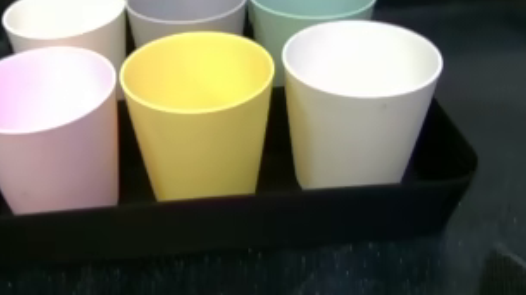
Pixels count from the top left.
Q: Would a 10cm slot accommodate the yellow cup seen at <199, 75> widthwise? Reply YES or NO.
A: YES
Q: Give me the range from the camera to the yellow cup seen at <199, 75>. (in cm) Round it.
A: 30cm
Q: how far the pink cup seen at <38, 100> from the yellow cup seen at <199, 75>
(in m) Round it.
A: 0.09m
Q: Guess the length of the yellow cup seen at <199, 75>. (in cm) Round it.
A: 9cm
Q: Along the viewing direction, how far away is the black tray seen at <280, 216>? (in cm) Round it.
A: 27cm
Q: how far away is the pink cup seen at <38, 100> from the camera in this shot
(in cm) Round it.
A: 30cm
